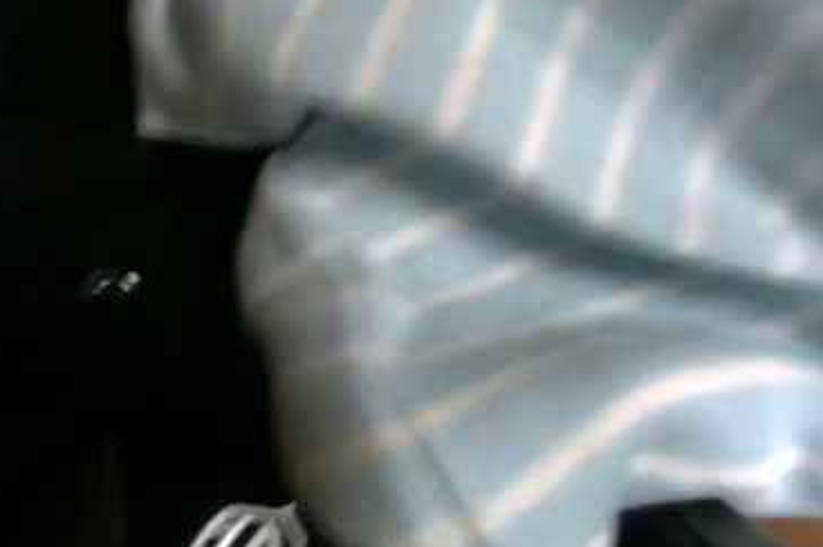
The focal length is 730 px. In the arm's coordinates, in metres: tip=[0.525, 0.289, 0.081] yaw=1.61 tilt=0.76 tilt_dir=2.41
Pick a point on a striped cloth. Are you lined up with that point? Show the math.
Striped cloth: at (662, 238)
Where the gripper would land if lowered straight down: (356, 463)
Gap right in the image: about 0.025 m
Gap up in the image: about 0.029 m
Image right, in the arm's axes = (cos(yaw), sin(yaw)) = (cos(1.61), sin(1.61)) = (-0.039, 0.999)
Image up, in the arm's axes = (-sin(yaw), cos(yaw)) = (-0.999, -0.039)
Move = gap right * image right + gap up * image up = 0.025 * (-0.039, 0.999) + 0.029 * (-0.999, -0.039) = (-0.030, 0.024) m
New position = tip + move = (0.525, 0.289) + (-0.030, 0.024) = (0.495, 0.313) m
Length of the move = sqrt((-0.030)^2 + 0.024^2) = 0.038 m
Lined up (within 0.02 m)? 0.038 >= 0.02, so no
